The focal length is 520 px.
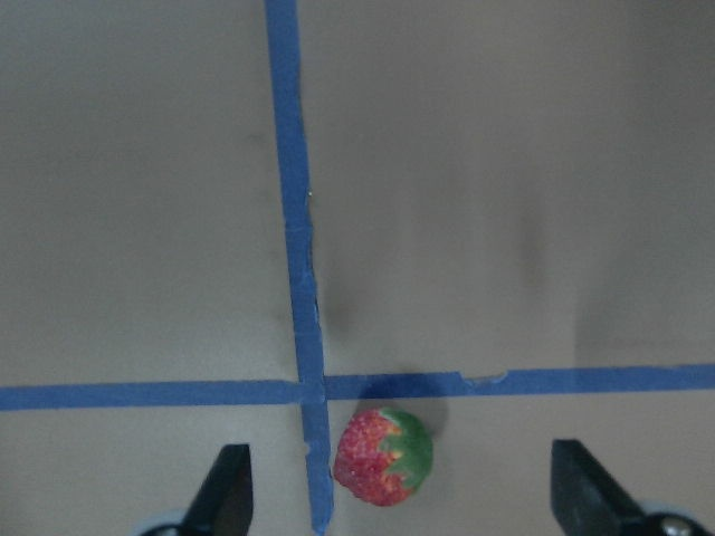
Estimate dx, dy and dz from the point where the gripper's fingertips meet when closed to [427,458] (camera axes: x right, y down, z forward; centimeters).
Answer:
(1.1, 0.5, 1.3)

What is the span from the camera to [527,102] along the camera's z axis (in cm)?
16.4

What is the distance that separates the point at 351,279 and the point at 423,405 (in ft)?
0.18

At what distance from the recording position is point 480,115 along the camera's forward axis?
166mm

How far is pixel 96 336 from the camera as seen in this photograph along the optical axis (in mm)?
192

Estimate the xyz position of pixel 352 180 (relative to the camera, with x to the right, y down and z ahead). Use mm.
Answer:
(-2, -30, 173)

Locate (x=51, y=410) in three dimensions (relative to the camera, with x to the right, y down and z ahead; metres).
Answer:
(-0.119, 0.054, 0.201)

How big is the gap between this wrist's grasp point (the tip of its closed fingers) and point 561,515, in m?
0.05

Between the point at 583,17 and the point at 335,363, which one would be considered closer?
the point at 583,17

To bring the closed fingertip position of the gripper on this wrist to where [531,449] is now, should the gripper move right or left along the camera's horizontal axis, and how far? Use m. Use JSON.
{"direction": "right", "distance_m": 0.051}

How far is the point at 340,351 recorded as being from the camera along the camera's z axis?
18.7 centimetres

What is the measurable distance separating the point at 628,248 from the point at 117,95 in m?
0.18

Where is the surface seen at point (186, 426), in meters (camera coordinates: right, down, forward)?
(-0.066, 0.060, 0.198)

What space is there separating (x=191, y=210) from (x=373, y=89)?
74mm

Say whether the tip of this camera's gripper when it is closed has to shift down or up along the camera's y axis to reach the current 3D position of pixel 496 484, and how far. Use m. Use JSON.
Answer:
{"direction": "down", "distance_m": 0.023}

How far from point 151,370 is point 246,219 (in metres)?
0.07

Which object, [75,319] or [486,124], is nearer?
[486,124]

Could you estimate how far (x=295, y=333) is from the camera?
0.612 feet

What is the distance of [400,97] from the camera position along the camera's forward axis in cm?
16.6

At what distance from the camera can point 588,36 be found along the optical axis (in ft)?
0.52

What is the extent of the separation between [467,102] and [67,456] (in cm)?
20.1

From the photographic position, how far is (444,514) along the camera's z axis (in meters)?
0.20

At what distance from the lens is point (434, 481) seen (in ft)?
0.65

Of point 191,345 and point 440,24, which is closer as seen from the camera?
point 440,24

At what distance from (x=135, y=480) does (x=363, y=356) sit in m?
0.11
